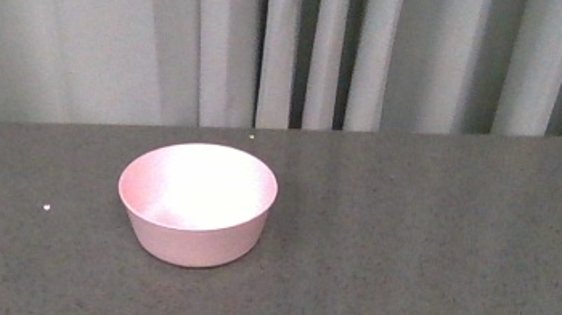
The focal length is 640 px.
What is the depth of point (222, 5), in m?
0.59
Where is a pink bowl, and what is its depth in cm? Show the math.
Location: (199, 201)
Opposite edges: (124, 204), (270, 204)
Size in pixels = 270 - 124 = 146 px
Physical size ≈ 11.1 cm
Depth = focal length × physical size / size in pixels = 640 × 11.1 / 146 = 48.7 cm
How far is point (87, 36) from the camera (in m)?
0.63
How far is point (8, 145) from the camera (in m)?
0.64
